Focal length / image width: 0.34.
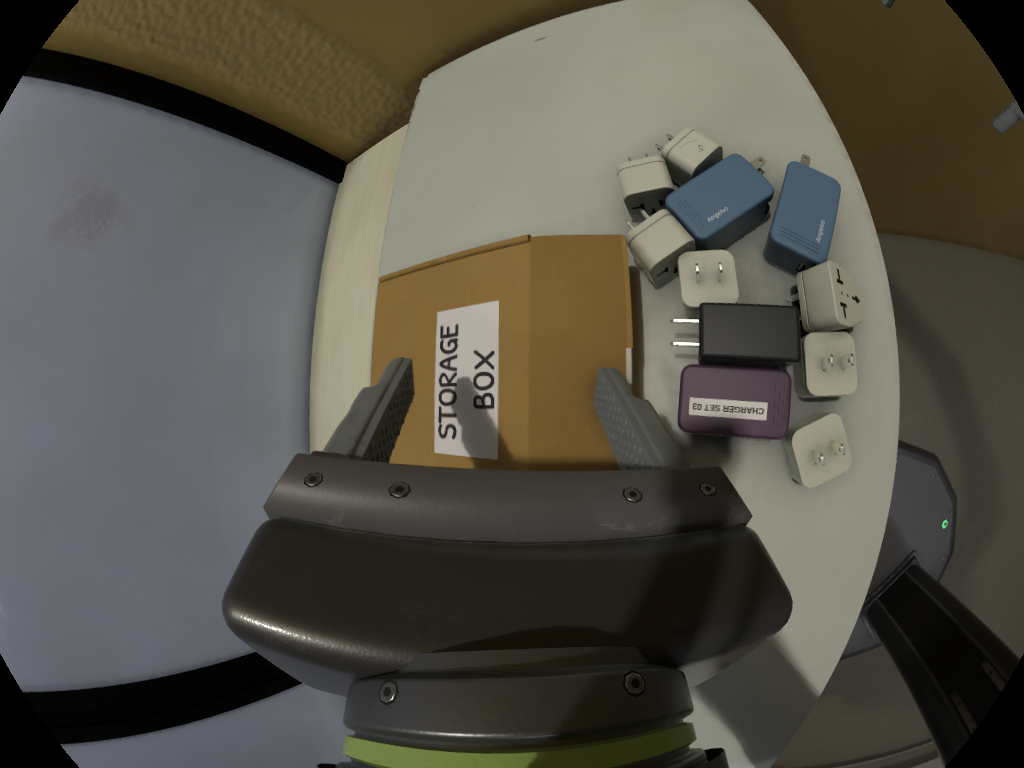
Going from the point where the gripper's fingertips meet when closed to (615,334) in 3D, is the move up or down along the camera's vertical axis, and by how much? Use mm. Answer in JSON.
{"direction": "up", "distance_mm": 24}

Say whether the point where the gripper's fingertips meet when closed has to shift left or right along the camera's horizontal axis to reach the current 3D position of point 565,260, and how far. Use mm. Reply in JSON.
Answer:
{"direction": "right", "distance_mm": 32}

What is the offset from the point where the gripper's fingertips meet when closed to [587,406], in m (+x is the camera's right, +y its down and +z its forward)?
(0.041, 0.013, 0.009)

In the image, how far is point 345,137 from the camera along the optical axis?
1.396 feet

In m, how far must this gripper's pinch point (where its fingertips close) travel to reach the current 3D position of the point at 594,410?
0.05

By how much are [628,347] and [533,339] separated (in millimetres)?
50

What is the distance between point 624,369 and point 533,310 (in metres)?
0.06

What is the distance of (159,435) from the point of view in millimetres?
255

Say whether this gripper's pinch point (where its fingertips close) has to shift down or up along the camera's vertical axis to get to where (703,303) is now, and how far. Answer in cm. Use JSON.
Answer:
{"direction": "up", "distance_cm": 4.0}

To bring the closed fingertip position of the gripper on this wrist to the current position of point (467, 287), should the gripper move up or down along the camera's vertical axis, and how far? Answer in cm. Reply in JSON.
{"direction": "up", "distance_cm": 5.7}

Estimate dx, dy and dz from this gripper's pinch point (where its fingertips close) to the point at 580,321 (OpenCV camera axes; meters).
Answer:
(0.039, -0.031, 0.013)

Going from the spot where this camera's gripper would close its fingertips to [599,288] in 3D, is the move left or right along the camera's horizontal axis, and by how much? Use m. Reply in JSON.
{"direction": "right", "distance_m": 0.049}

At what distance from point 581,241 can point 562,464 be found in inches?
4.75

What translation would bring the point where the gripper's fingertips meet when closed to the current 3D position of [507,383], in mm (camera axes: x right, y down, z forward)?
(1, 1, 22)

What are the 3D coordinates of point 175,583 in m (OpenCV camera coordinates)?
(-0.417, 0.248, 0.234)

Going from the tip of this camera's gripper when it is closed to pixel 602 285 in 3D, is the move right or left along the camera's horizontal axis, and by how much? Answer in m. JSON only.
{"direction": "right", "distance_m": 0.051}

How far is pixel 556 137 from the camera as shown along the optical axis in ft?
0.81

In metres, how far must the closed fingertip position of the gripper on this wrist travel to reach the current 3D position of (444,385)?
0.06

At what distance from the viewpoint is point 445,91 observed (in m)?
0.33

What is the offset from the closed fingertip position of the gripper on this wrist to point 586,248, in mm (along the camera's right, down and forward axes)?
(44, -73, 15)
